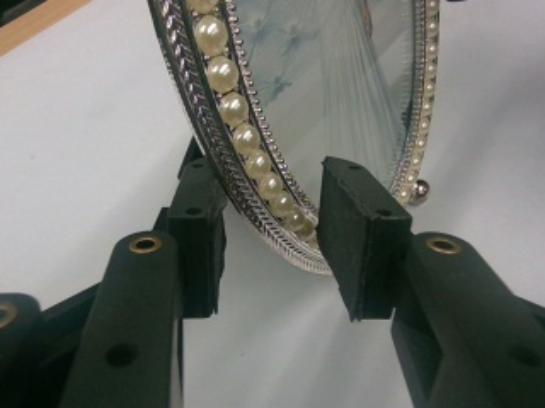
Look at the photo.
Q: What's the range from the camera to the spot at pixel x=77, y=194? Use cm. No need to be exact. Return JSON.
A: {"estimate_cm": 20}
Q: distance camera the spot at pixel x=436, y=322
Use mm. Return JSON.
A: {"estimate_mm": 63}
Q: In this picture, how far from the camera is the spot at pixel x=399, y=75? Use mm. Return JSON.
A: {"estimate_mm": 146}
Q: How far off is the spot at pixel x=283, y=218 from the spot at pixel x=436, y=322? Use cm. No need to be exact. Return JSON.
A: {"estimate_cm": 4}
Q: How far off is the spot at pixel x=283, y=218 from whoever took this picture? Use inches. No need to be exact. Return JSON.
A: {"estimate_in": 4}
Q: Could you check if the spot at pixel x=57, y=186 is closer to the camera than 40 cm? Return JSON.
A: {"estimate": true}
